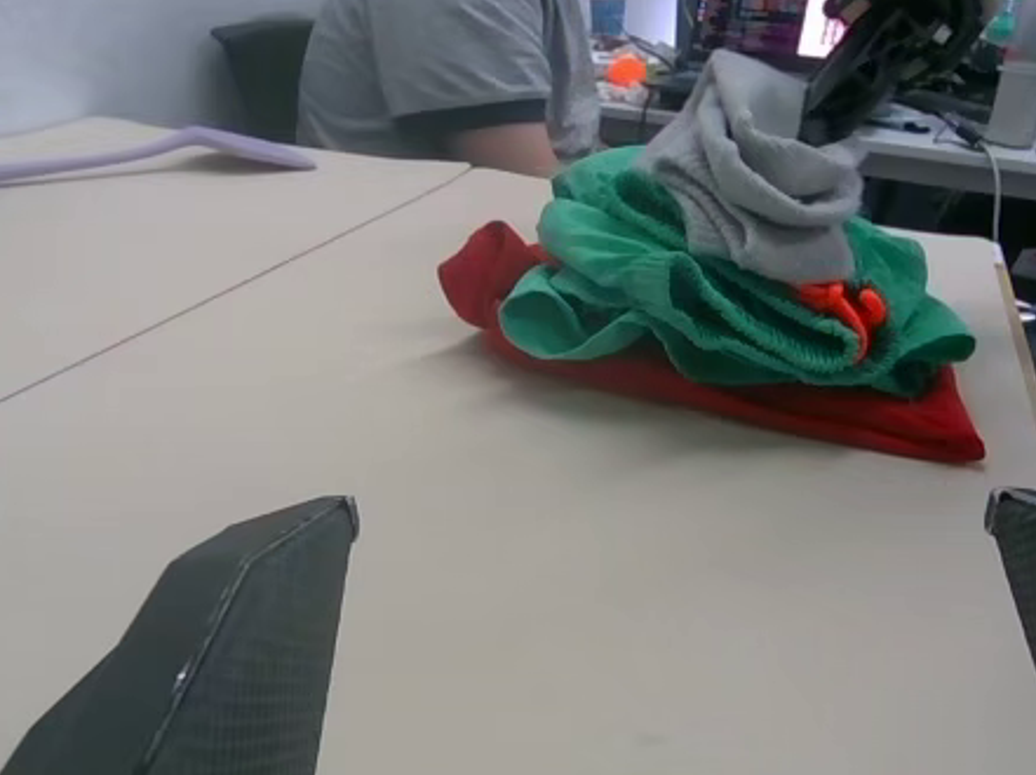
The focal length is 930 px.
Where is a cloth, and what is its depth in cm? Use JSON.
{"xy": [447, 27], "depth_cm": 94.0}
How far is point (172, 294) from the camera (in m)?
0.48
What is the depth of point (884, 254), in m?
0.40
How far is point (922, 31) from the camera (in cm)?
37.4
